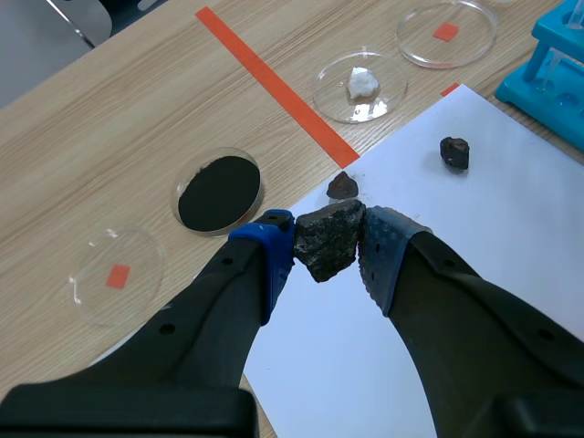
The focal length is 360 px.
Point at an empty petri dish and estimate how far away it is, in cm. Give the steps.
Location: (117, 276)
Edge pixels: (93, 323), (141, 231)
Apparent size = √((141 − 93)² + (323 − 231)²) = 104 px
Physical size ≈ 9.0 cm
Depth = focal length × physical size ÷ apparent size = 360 × 9.0 ÷ 104 = 31.2 cm
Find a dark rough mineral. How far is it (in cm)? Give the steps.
Location: (330, 239)
Edge pixels: (293, 255), (361, 230)
Apparent size = √((361 − 293)² + (255 − 230)²) = 72 px
Physical size ≈ 2.8 cm
Depth = focal length × physical size ÷ apparent size = 360 × 2.8 ÷ 72 = 14.0 cm
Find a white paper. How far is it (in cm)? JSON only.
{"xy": [474, 237], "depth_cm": 26.5}
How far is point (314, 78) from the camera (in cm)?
36.8
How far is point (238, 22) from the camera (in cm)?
43.6
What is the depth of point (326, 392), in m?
0.243
